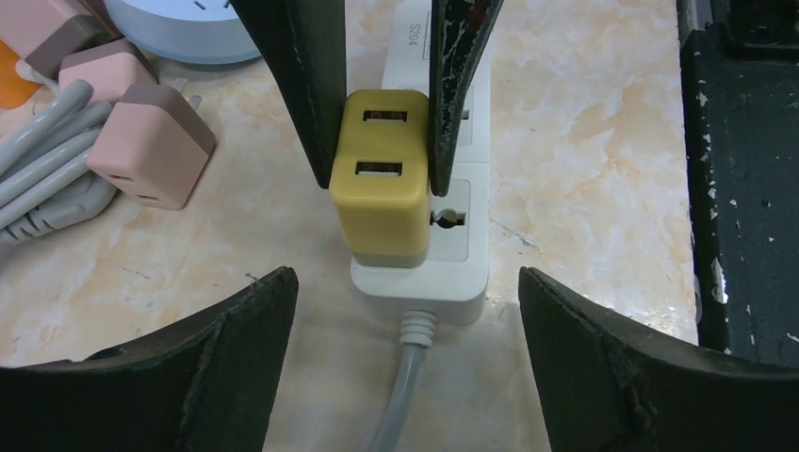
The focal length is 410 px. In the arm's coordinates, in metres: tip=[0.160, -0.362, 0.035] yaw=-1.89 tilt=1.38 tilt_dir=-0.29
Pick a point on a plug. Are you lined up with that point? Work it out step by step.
Plug: at (380, 193)
Spot straight below the gripper: (406, 278)
Gap right in the image ≈ 0.002 m
Gap up in the image ≈ 0.002 m
Image right, in the arm's axes = (cos(yaw), sin(yaw)) = (cos(-1.89), sin(-1.89)) = (-0.314, -0.949)
Image up, in the arm's axes = (-sin(yaw), cos(yaw)) = (0.949, -0.314)
Move = gap right * image right + gap up * image up = 0.002 * (-0.314, -0.949) + 0.002 * (0.949, -0.314) = (0.001, -0.003) m
Target = tip + move = (0.160, -0.362) + (0.001, -0.003) = (0.161, -0.365) m
Length of the move = sqrt(0.001^2 + (-0.003)^2) = 0.003 m
Lined up (within 0.02 m)? 0.003 < 0.02, so yes
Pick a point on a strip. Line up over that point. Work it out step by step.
Strip: at (468, 244)
Spot straight below the gripper: (406, 278)
Gap right in the image ≈ 0.023 m
Gap up in the image ≈ 0.009 m
Image right, in the arm's axes = (cos(yaw), sin(yaw)) = (cos(-1.89), sin(-1.89)) = (-0.314, -0.949)
Image up, in the arm's axes = (-sin(yaw), cos(yaw)) = (0.949, -0.314)
Move = gap right * image right + gap up * image up = 0.023 * (-0.314, -0.949) + 0.009 * (0.949, -0.314) = (0.001, -0.025) m
Target = tip + move = (0.160, -0.362) + (0.001, -0.025) = (0.161, -0.387) m
Length of the move = sqrt(0.001^2 + (-0.025)^2) = 0.025 m
Already lined up (within 0.02 m)? 0.025 >= 0.02, so no
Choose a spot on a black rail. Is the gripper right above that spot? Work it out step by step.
Black rail: at (741, 179)
Spot straight below the gripper: (406, 278)
Gap right in the image ≈ 0.142 m
Gap up in the image ≈ 0.048 m
Image right, in the arm's axes = (cos(yaw), sin(yaw)) = (cos(-1.89), sin(-1.89)) = (-0.314, -0.949)
Image up, in the arm's axes = (-sin(yaw), cos(yaw)) = (0.949, -0.314)
Move = gap right * image right + gap up * image up = 0.142 * (-0.314, -0.949) + 0.048 * (0.949, -0.314) = (0.001, -0.150) m
Target = tip + move = (0.160, -0.362) + (0.001, -0.150) = (0.161, -0.512) m
Length of the move = sqrt(0.001^2 + (-0.150)^2) = 0.150 m
Lined up (within 0.02 m)? 0.150 >= 0.02, so no
